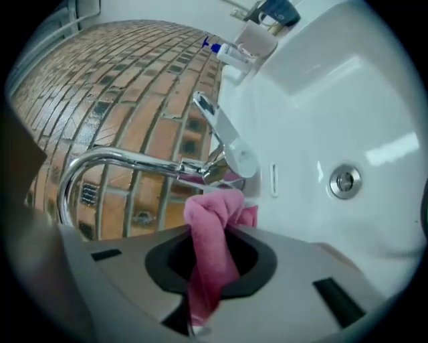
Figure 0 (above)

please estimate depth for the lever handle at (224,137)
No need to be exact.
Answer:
10cm
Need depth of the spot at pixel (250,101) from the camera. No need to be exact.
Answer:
21cm
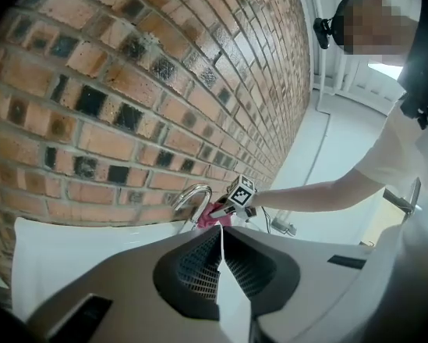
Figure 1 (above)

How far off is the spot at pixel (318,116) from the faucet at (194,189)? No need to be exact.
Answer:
194cm
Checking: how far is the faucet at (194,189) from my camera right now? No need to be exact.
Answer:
29cm
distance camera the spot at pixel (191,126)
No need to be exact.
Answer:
30cm
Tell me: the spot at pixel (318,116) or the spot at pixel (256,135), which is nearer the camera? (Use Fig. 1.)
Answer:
The spot at pixel (256,135)
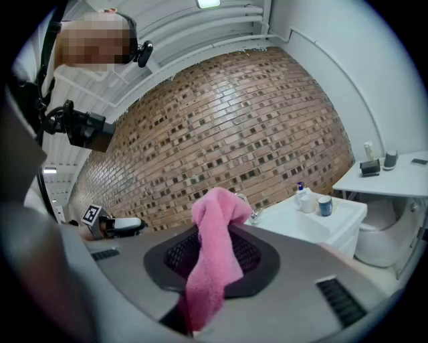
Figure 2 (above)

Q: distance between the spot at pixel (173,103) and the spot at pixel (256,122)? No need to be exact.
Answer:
79cm
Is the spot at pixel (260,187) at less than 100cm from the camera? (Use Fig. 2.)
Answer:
Yes
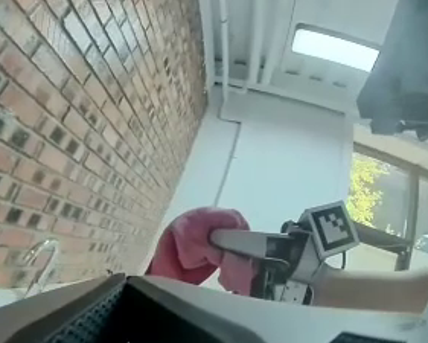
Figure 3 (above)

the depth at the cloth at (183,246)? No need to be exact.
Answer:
32cm
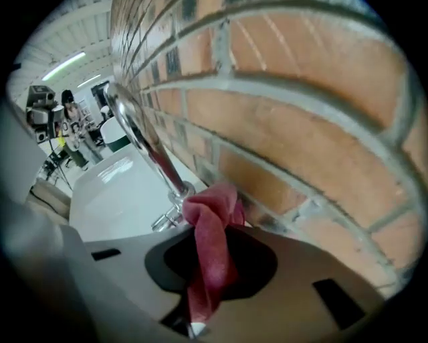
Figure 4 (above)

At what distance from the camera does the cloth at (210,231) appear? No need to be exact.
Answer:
7cm
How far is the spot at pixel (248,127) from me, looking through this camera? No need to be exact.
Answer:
8cm
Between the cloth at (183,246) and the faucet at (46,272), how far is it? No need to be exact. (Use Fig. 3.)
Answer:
50cm
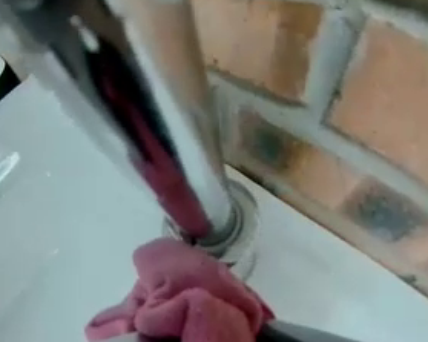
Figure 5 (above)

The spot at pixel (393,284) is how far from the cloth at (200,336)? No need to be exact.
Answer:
14cm
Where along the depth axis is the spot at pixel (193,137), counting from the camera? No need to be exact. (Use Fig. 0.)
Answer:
23cm
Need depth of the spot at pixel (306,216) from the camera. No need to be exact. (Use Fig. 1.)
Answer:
117cm
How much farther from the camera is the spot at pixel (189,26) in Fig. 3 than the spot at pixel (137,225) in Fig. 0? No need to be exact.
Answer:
104cm
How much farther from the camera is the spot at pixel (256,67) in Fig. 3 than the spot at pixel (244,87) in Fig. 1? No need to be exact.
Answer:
162cm
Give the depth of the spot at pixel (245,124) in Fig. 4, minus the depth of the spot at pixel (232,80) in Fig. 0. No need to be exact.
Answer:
-22cm
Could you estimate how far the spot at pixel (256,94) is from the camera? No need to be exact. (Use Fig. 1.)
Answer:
41cm
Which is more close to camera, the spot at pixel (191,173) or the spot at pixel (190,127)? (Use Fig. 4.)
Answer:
The spot at pixel (190,127)
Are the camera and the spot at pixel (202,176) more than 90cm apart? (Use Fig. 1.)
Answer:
No
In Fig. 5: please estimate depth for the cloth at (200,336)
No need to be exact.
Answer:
7cm
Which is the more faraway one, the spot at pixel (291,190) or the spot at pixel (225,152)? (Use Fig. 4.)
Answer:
The spot at pixel (225,152)
